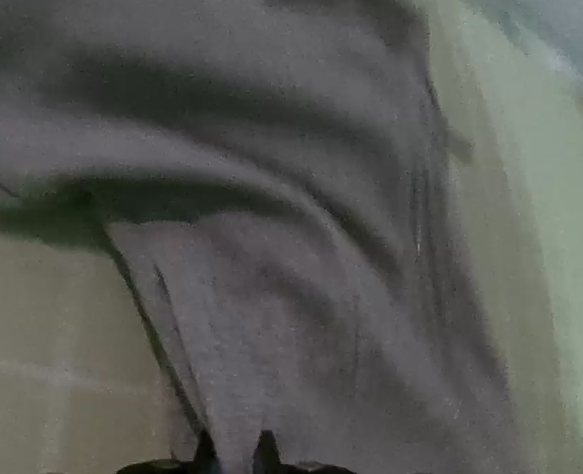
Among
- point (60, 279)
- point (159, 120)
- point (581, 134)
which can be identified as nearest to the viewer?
point (60, 279)

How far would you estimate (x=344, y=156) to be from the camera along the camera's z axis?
243 millimetres

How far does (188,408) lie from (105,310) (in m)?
0.046

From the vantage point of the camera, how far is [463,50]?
0.479 metres

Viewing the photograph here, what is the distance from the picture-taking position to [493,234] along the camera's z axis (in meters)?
0.358

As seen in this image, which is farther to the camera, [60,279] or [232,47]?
[232,47]

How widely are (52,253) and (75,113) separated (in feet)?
0.190

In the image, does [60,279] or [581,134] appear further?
[581,134]

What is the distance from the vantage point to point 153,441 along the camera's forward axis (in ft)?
0.553

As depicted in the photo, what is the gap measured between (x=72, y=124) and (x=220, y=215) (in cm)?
7.1

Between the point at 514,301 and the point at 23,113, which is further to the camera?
the point at 514,301

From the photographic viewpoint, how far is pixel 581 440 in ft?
1.092

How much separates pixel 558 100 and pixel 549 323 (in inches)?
14.73

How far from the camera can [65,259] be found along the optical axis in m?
0.179

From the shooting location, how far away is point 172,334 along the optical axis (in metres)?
0.185

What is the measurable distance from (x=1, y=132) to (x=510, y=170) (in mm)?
383

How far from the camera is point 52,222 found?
18.6cm

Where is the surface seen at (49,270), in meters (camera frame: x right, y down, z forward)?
(-0.087, 0.010, 0.174)

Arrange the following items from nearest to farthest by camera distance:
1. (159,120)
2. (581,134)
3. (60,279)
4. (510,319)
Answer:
(60,279), (159,120), (510,319), (581,134)

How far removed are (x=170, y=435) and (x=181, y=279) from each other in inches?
2.31

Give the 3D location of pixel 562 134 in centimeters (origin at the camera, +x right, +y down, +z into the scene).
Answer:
(31.7, -12.9, 54.8)

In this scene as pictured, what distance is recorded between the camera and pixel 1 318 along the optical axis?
0.520ft

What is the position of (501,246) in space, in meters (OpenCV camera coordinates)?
(0.152, 0.003, 0.358)
